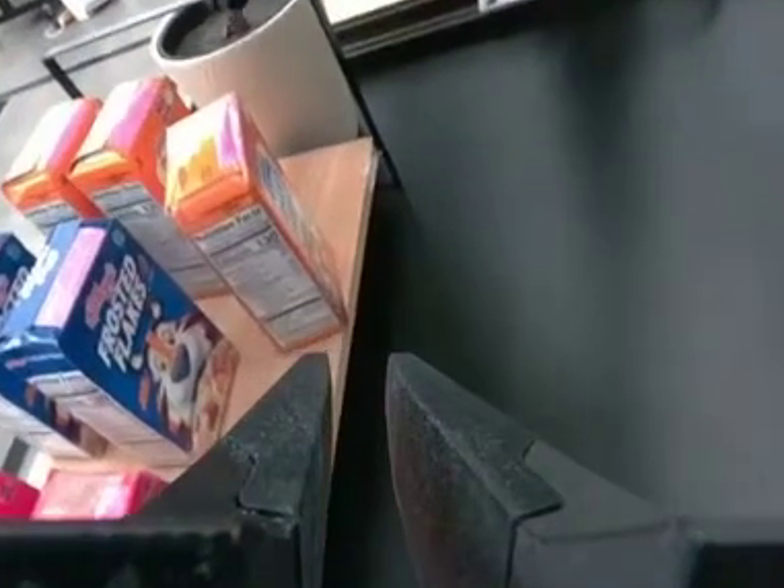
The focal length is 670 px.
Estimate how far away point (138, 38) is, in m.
3.327
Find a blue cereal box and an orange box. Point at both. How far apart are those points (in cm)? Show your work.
Blue cereal box: pixel (112, 340), depth ≈ 30.0 cm
Orange box: pixel (38, 188), depth ≈ 37.8 cm
Offset in the image plane ≈ 10.1 cm
Depth offset = 37.8 - 30.0 = 7.8 cm
Straight-line distance = √(offset in the image plane² + depth offset²) = √(10.1² + 7.8²) = 12.8 cm
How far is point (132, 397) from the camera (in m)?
0.304
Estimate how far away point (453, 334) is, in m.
0.390
